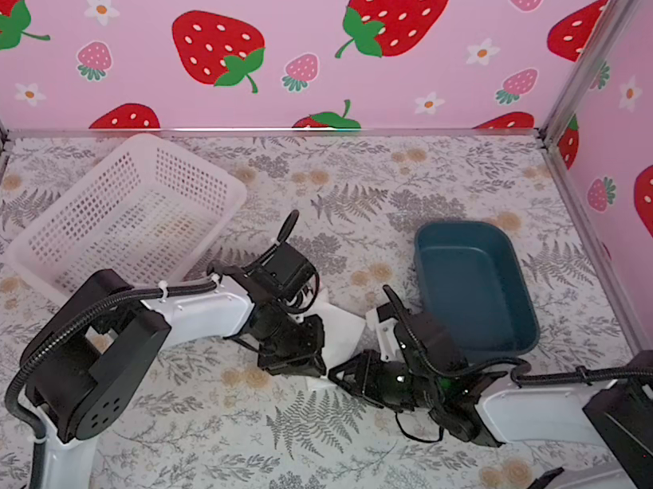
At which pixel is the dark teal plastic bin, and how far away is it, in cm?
(471, 276), 101.0 cm
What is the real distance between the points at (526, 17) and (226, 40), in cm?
55.7
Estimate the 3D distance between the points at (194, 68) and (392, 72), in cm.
39.6
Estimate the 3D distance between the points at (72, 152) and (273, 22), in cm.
49.3
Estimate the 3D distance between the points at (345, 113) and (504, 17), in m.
0.351
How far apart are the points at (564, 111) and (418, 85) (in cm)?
32.2
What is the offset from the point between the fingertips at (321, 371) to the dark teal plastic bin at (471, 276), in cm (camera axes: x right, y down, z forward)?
27.6, -12.8, 11.6
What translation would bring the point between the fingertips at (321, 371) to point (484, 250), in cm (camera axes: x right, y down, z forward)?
30.6, -17.2, 13.6
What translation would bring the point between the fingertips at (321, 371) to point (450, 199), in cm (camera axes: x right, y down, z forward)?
28.3, -26.0, 24.3
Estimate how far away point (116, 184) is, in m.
1.080
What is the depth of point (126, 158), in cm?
108.9
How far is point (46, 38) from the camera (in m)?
1.112
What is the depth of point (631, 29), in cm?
103.8
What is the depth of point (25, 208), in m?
1.120
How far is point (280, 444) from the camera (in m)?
0.845
